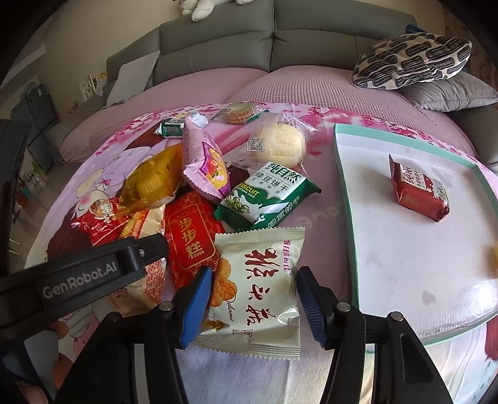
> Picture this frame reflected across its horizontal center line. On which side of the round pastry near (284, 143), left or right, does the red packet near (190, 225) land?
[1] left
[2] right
1
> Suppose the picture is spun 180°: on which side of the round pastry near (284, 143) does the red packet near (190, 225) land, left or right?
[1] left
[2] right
2
